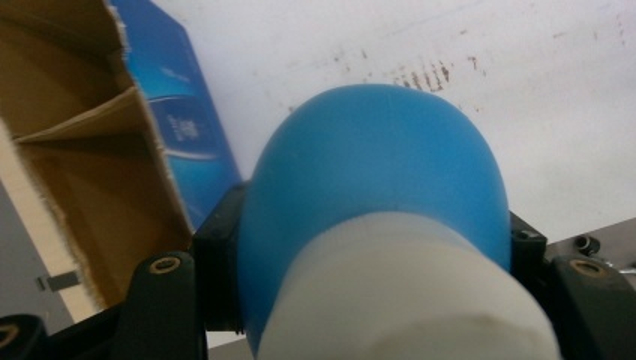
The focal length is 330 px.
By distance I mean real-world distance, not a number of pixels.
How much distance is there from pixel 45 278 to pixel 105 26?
353mm

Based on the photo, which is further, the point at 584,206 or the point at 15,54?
the point at 584,206

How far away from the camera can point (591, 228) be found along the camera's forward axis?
0.399 m

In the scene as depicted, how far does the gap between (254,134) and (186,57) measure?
0.107m

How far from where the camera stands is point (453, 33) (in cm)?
36.3

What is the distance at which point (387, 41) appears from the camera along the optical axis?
365mm

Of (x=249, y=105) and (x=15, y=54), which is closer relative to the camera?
(x=15, y=54)

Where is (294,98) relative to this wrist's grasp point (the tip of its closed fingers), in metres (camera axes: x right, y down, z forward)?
(-0.037, -0.103, 0.264)

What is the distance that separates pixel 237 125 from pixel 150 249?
0.164 m

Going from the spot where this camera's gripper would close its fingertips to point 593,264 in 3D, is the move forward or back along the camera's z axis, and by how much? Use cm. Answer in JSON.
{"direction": "back", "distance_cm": 3.4}

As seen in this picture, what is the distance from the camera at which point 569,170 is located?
0.387m

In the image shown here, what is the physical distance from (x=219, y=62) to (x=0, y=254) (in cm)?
40.1

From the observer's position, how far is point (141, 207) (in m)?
0.339

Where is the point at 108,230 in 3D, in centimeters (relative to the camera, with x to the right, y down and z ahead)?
(-18.3, 4.4, 28.2)

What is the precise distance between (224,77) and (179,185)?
0.617ft

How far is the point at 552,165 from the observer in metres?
0.386

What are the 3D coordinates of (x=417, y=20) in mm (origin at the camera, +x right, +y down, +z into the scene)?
(111, -179, 361)

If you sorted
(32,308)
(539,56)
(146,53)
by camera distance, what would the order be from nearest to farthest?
1. (146,53)
2. (539,56)
3. (32,308)

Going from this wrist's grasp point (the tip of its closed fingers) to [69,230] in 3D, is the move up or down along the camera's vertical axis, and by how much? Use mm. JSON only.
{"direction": "down", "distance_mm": 30}

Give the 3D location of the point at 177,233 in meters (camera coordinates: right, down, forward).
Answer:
(-0.169, 0.063, 0.390)

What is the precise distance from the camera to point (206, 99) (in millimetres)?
355

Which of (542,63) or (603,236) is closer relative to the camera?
(542,63)

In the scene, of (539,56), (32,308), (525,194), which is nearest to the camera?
(539,56)

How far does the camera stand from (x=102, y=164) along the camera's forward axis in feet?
0.992

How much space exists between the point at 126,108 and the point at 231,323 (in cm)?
21.4

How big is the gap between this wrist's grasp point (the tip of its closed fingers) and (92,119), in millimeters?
216

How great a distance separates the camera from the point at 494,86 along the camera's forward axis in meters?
0.372
